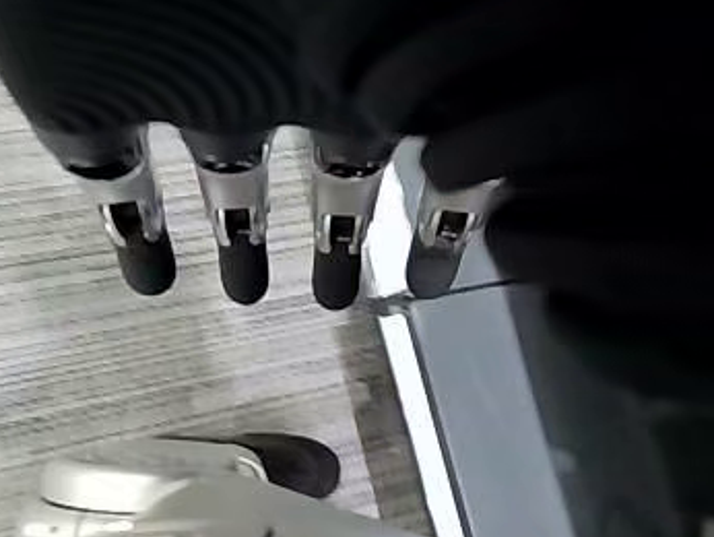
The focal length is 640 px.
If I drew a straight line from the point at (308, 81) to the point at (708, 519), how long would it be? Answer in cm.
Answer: ~7.2 cm
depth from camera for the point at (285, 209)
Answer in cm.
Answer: ~68.3 cm
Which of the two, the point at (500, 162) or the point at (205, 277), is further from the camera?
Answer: the point at (205, 277)
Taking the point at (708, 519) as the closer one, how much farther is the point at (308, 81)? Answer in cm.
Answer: ~2.4 cm
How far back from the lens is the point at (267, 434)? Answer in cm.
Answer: ~60.9 cm
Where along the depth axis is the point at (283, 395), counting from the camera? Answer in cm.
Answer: ~62.6 cm
